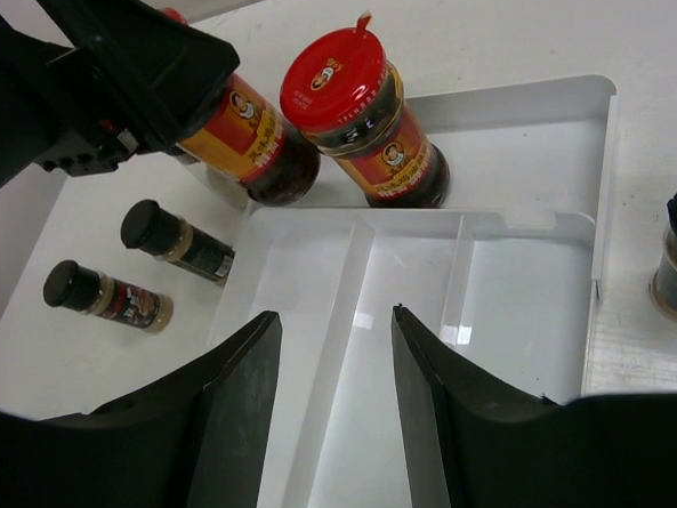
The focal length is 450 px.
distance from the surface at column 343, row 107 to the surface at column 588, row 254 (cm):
17
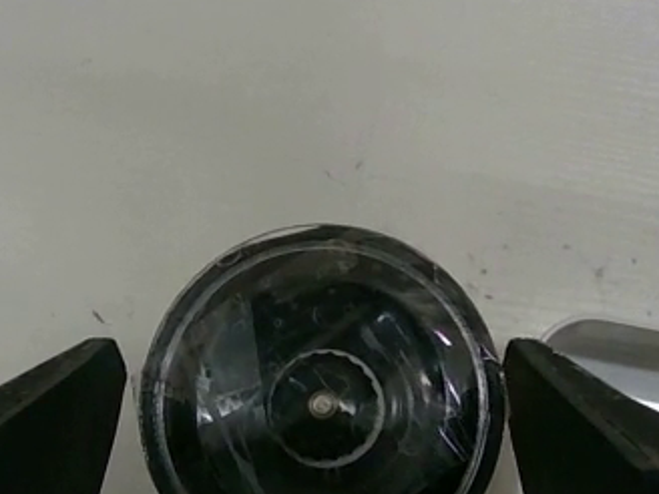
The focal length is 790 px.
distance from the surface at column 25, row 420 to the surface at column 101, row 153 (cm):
20
